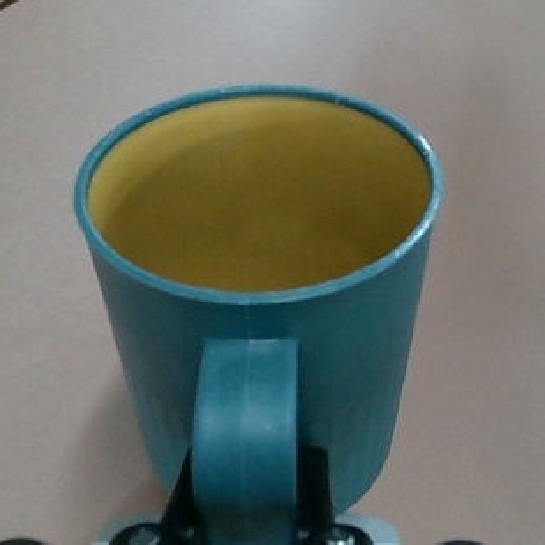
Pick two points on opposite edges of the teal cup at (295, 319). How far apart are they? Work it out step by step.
Real size ≈ 11.4 cm
Edges: (227, 88), (350, 505)
Size in pixels = √((350 - 227)² + (505 - 88)²) = 435 px
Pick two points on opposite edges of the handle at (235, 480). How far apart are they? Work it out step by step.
Real size ≈ 1.8 cm
Edges: (194, 480), (295, 480)
Size in pixels = 295 - 194 = 101 px
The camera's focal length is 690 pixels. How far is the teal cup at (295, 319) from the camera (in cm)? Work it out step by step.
Depth = focal length · real size / size in pixels = 690 · 11.4 / 435 = 18.1 cm
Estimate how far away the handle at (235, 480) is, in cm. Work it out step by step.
Depth = focal length · real size / size in pixels = 690 · 1.8 / 101 = 12.3 cm
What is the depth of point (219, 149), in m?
0.182
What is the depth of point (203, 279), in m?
0.203
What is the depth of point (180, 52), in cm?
40.5
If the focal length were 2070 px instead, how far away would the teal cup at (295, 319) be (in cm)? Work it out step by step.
Depth = focal length · real size / size in pixels = 2070 · 11.4 / 435 = 54.2 cm
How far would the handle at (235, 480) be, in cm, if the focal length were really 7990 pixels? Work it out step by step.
Depth = focal length · real size / size in pixels = 7990 · 1.8 / 101 = 142.4 cm
